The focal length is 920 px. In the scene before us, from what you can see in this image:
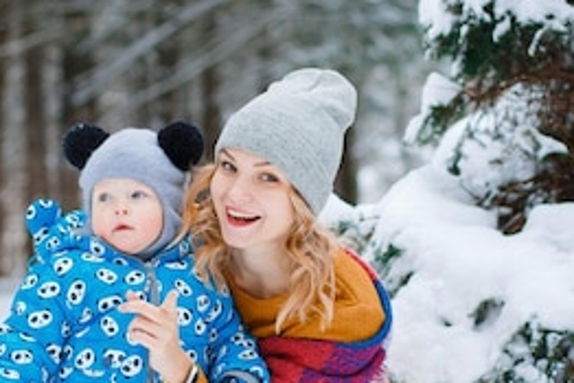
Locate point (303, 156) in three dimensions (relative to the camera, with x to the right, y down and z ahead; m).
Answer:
(0.04, -0.09, 2.41)

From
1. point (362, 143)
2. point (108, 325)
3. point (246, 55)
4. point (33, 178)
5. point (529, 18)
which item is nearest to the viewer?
point (108, 325)

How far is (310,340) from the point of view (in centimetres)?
234

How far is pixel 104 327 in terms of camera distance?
2.25m

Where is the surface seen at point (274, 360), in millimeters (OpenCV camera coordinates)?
(-32, 438, 2377)

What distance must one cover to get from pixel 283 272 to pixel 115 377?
54 centimetres

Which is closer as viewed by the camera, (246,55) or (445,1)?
(445,1)

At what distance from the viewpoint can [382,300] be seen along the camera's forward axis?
98.1 inches

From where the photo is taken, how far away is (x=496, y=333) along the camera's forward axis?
8.96 feet

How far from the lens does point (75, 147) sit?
97.0 inches

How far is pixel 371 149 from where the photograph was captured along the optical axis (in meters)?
25.1

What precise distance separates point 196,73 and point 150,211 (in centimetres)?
1308

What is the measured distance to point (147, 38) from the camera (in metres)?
14.1

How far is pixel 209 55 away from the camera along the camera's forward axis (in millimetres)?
15322

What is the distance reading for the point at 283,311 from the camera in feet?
7.67

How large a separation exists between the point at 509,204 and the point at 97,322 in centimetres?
162

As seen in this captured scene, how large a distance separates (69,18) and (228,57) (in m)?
3.85

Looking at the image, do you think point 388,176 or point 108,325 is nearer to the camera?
point 108,325

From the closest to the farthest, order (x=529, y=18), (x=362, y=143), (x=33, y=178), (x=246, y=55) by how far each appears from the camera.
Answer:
(x=529, y=18) < (x=33, y=178) < (x=246, y=55) < (x=362, y=143)

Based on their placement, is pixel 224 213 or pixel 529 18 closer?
pixel 224 213

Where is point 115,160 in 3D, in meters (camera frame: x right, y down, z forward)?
(-0.44, -0.08, 2.37)

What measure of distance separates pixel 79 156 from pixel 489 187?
1.49 m

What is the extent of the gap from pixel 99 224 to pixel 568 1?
63.8 inches
